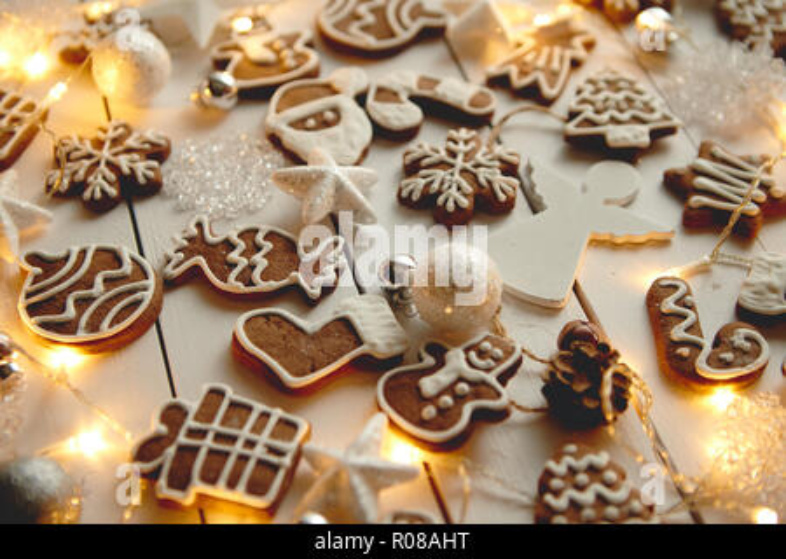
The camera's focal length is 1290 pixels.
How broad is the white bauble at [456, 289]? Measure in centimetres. 4.1
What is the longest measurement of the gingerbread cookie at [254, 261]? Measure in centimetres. 8.4
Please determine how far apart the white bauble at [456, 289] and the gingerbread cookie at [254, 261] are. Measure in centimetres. 10.9
